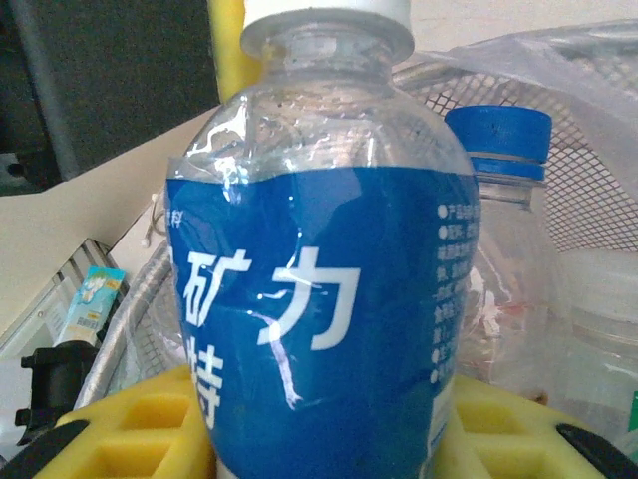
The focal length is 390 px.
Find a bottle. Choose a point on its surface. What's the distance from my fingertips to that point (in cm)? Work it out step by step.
Where the fingertips would meet: pixel (322, 379), depth: about 9.4 cm
Bottle: pixel (324, 209), depth: about 5.0 cm
Forward = object depth - fingertip depth = 5.0 - 9.4 = -4.4 cm
Right of the fingertips: about 0.0 cm
Down from the fingertips: about -3.7 cm
Straight-line distance = sqrt(forward^2 + right^2 + down^2) = sqrt((-4.4)^2 + 0.0^2 + (-3.7)^2) = 5.7 cm
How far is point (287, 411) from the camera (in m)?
0.049
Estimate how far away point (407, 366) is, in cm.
5.3
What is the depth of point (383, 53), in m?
0.068
